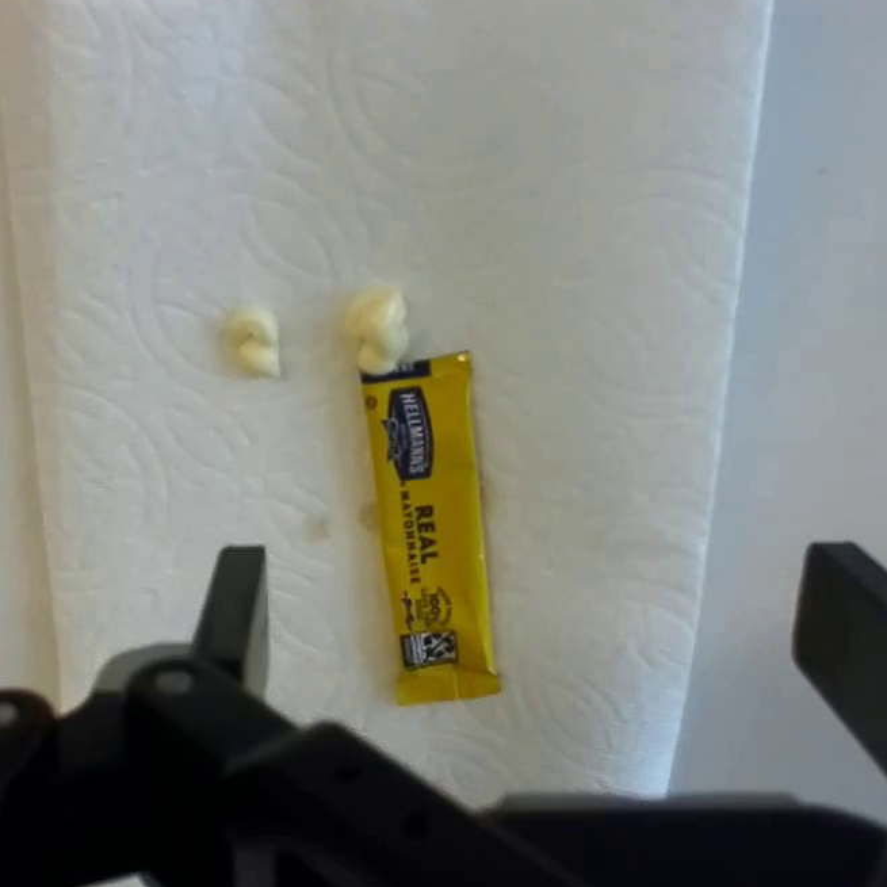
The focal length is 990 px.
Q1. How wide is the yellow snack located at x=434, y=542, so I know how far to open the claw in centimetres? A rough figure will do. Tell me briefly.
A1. roughly 3 centimetres

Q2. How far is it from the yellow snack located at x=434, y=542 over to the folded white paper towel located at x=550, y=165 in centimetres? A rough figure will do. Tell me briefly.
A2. approx 10 centimetres

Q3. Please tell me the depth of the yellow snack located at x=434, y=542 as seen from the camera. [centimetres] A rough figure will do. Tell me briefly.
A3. 27 centimetres, roughly.

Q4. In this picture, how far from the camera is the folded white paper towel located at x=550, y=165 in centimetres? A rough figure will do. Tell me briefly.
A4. Estimated at 23 centimetres.

